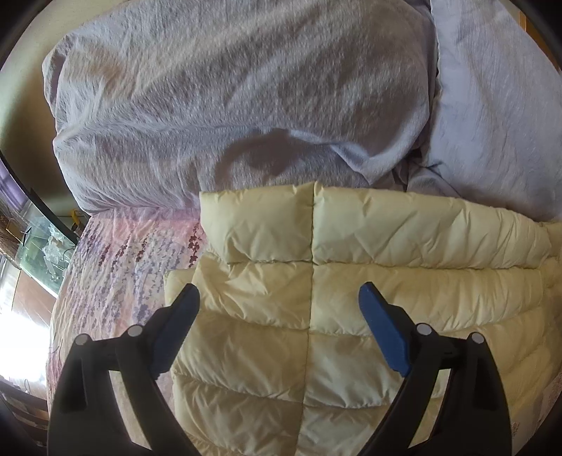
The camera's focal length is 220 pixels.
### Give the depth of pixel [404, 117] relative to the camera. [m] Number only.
0.169

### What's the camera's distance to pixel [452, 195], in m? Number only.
0.200

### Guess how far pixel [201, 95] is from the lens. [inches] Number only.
5.8

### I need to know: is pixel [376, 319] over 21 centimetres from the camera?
no

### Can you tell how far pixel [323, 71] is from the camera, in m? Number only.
0.134

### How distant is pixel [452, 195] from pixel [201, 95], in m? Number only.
0.292

